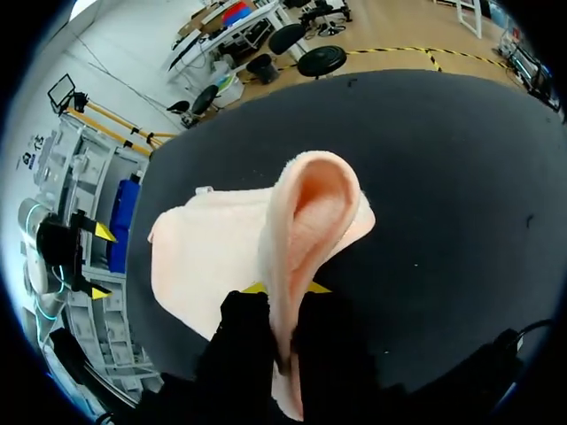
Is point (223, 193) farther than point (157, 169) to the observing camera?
No

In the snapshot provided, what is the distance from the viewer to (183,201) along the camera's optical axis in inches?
12.49

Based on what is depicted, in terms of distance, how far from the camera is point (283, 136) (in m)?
0.228

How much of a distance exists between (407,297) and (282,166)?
18.7 centimetres

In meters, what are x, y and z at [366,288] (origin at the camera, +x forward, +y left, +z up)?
(0.136, -0.065, -0.065)

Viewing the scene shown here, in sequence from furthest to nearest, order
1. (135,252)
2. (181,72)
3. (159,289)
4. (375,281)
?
(181,72) > (135,252) > (159,289) > (375,281)

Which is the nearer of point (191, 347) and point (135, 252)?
point (191, 347)

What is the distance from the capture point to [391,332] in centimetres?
11.3

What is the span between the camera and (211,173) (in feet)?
0.949

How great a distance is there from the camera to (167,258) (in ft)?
0.769

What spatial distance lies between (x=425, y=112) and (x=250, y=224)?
0.230 meters

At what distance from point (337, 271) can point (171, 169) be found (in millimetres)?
444

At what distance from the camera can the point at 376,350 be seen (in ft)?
0.372

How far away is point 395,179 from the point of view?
0.146m

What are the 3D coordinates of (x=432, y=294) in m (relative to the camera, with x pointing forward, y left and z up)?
(0.105, -0.117, -0.068)

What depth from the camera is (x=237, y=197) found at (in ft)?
0.727

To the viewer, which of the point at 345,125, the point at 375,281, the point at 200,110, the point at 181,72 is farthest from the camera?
the point at 181,72

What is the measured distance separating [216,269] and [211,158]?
20.1cm

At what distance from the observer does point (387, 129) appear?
160 millimetres

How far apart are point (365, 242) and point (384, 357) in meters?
0.109

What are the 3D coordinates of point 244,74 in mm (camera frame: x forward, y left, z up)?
(1810, 540, 1672)

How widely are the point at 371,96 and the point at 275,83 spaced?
1.624m

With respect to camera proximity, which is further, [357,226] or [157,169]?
[157,169]
